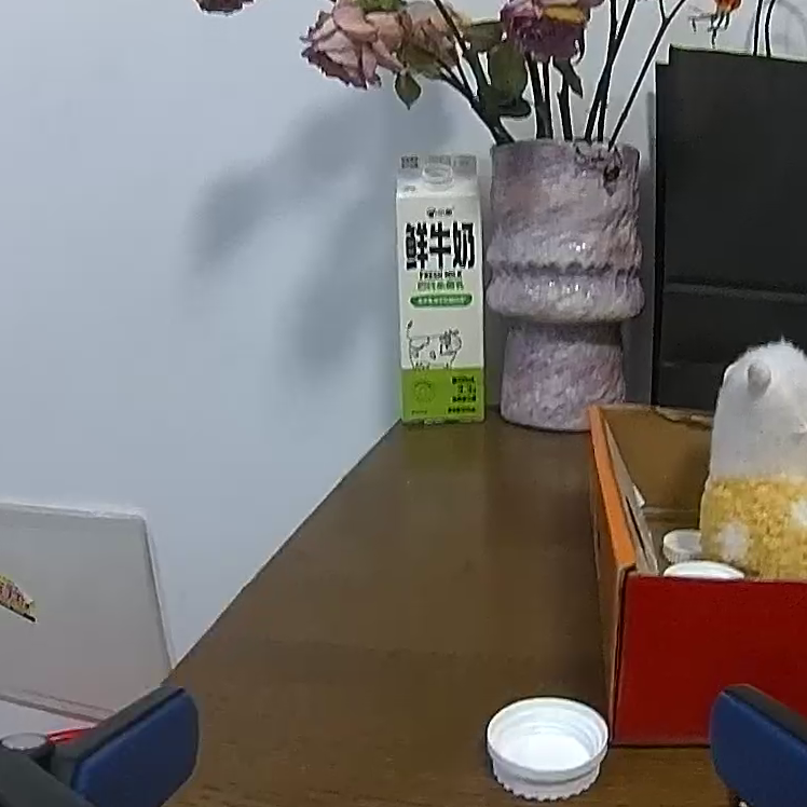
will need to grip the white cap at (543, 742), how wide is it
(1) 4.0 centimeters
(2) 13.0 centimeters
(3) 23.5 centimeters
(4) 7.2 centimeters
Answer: 1
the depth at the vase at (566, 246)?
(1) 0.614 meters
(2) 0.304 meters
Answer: 1
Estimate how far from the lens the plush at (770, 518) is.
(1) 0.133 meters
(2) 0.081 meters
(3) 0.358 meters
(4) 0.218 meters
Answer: 3
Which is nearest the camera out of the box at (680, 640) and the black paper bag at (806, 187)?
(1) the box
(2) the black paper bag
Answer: 1
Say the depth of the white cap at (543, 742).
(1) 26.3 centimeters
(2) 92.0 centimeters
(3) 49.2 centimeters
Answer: 1
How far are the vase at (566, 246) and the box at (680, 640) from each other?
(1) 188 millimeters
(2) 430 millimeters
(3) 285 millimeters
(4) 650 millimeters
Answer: 2
